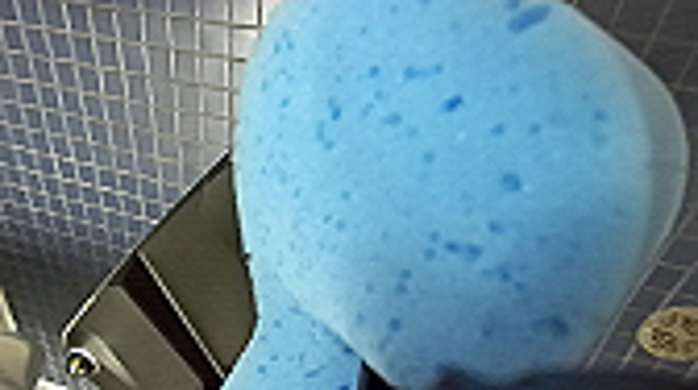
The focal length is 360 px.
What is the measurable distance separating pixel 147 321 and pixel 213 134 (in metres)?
0.327

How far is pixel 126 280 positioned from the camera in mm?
485

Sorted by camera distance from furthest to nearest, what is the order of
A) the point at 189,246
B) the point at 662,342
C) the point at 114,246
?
the point at 114,246 > the point at 662,342 > the point at 189,246

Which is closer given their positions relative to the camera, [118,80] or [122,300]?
[122,300]

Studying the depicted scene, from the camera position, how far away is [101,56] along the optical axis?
62.4cm

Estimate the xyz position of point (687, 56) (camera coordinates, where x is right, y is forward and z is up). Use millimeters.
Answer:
(436, 450, 178)

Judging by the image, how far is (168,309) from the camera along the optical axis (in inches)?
19.78

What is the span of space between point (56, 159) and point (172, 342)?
0.541 m

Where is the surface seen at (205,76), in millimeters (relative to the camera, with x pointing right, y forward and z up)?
(-222, 603, 203)

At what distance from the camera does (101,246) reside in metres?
0.854

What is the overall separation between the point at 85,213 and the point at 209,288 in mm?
537

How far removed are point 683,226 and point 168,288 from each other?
754 mm

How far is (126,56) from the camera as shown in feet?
2.014

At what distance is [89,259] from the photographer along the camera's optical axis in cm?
88.3

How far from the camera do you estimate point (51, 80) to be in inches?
26.50

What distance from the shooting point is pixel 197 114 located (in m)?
0.638

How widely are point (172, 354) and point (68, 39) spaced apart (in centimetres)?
56.1

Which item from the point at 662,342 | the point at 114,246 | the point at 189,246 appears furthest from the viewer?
the point at 114,246

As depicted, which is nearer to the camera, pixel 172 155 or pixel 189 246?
pixel 189 246

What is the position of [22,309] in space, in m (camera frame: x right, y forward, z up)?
(-0.927, 1.054, -0.326)

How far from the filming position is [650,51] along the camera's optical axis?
1.496ft

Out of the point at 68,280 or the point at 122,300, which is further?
the point at 68,280

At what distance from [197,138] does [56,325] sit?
847mm
